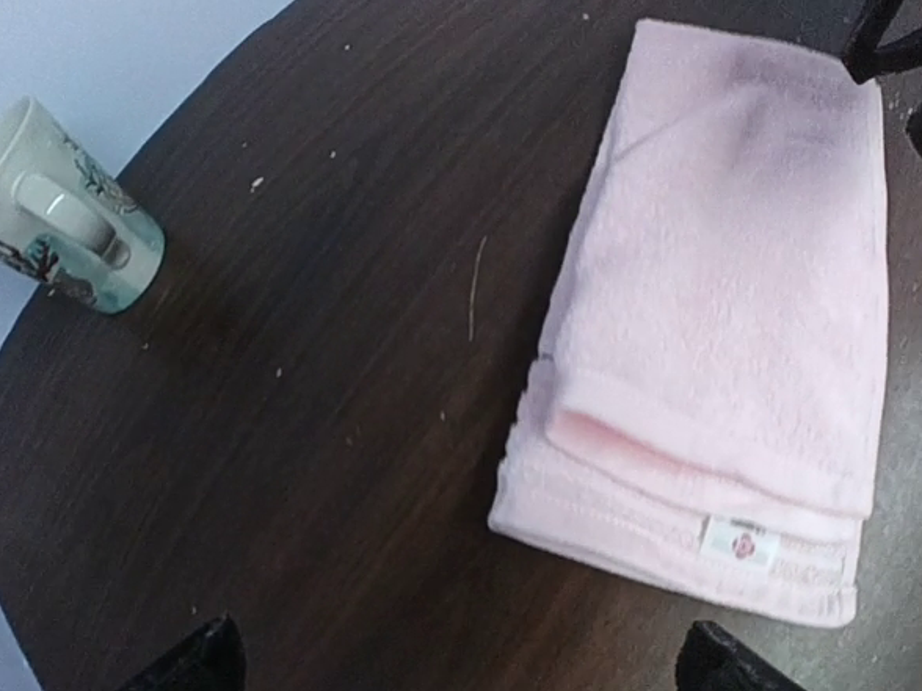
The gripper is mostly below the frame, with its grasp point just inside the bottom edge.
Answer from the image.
**With a tolerance of 4 cm, is the gripper pointed at the pink towel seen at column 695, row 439? (yes/no)**
no

**If the gripper moves 7 cm in the direction it points, is it still short of the pink towel, or not? (yes/no)**
yes

**Measured only along the gripper's pointing direction, how far away from the fingertips is the mug? Use a full sentence.**
Moving straight along its axis, the tool tip reaches the level of the mug after 14.2 cm.

**Sideways move to line up with the white label, please. Use a full sentence.**
I need to move sideways to line up with the white label, and the move is 10.5 cm to the right.

**distance camera the white label
Use a full sentence.**
From the lens, the white label is about 17.3 cm away.

